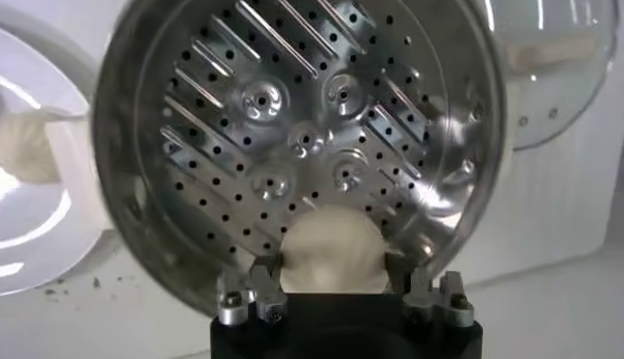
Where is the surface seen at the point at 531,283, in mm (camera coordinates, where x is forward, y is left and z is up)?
(582, -384, -182)

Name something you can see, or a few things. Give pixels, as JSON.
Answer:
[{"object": "bun", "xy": [334, 251]}]

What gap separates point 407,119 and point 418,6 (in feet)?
0.31

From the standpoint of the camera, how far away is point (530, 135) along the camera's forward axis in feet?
1.67

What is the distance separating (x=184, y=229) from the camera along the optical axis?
0.31 m

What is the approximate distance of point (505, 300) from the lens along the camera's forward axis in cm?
55.1

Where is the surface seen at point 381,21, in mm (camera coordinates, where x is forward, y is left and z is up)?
(289, -60, 135)

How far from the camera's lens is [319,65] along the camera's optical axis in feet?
0.95

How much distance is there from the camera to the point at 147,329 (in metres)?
0.49

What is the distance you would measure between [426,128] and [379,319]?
0.732 ft

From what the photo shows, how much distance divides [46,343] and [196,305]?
0.37 metres

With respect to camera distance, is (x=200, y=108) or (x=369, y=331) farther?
(x=200, y=108)

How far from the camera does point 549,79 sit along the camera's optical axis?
1.611ft

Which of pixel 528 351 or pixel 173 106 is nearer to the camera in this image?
pixel 173 106

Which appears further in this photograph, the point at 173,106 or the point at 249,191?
the point at 249,191

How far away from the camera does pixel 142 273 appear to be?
468 millimetres

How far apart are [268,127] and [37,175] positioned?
11.79 inches

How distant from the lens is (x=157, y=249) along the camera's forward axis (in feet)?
0.84
